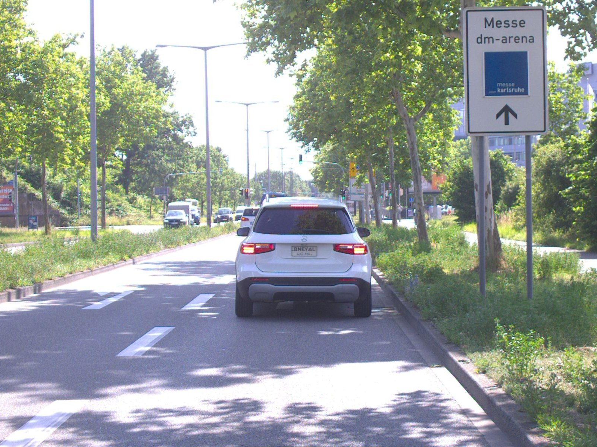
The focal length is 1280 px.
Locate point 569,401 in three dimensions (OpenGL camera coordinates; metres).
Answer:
(1.83, -1.20, -8.62)

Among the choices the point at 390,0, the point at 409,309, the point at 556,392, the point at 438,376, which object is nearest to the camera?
the point at 556,392

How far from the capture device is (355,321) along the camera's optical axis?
55.1ft

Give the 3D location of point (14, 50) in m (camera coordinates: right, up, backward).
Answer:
(-11.73, 7.13, -52.99)

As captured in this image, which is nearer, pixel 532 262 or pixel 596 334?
pixel 596 334

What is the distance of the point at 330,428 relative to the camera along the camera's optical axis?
8674 millimetres

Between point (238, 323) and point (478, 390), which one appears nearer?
point (478, 390)

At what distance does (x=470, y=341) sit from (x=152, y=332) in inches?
176

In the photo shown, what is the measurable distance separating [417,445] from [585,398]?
5.69 ft

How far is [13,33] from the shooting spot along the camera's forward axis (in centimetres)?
5378

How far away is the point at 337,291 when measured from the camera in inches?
635

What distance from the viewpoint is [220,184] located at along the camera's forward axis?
67951 millimetres

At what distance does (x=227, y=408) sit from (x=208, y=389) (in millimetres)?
1115

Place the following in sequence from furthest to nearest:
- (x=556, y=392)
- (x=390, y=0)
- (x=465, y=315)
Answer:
(x=390, y=0) > (x=465, y=315) > (x=556, y=392)

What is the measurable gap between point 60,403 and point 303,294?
6550 mm

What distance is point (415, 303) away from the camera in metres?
18.2

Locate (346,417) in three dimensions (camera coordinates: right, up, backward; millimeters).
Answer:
(345, -1377, -9153)

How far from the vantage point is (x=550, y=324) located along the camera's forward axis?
12.2 meters

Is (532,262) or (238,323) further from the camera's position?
(532,262)

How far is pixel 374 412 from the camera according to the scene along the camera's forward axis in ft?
30.6

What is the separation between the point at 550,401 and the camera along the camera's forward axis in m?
8.68

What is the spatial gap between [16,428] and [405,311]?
10670 millimetres

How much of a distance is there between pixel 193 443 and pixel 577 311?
6.44 metres
